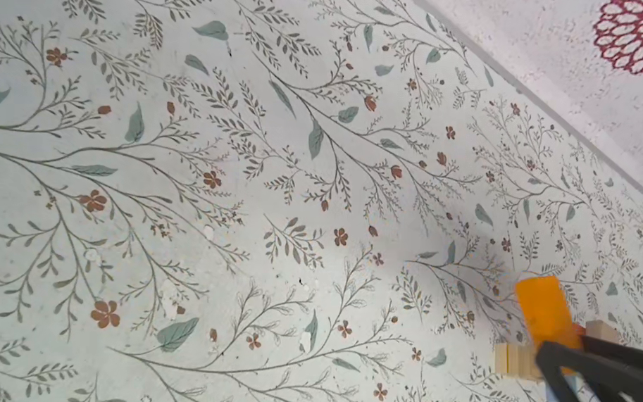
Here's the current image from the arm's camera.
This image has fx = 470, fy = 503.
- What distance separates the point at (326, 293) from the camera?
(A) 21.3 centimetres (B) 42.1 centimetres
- (B) 42.1 centimetres
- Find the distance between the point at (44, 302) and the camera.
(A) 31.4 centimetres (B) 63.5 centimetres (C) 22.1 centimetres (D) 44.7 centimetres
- (A) 31.4 centimetres
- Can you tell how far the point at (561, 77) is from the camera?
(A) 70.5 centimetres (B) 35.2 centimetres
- (A) 70.5 centimetres
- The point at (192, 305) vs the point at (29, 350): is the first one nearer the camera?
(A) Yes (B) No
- (B) No
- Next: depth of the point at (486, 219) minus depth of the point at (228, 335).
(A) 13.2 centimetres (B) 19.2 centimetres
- (B) 19.2 centimetres
